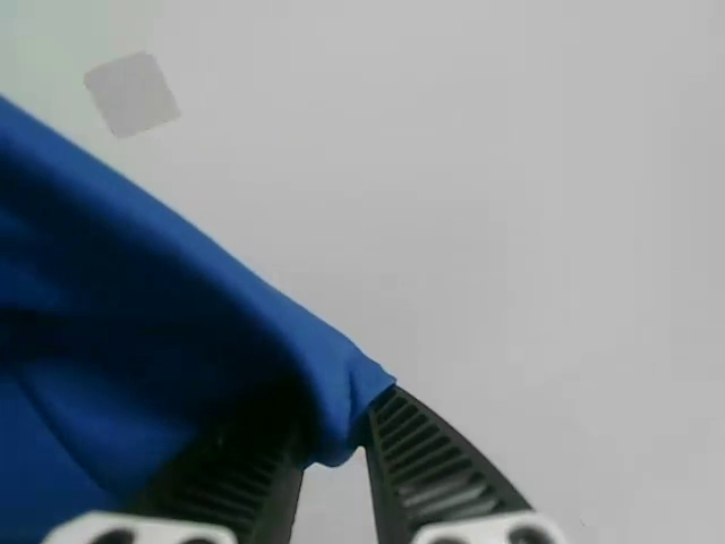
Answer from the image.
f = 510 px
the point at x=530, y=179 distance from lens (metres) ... 0.294
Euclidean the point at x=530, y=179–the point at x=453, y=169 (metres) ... 0.047
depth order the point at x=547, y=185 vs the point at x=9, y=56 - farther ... point at x=547, y=185
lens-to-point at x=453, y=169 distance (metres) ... 0.284
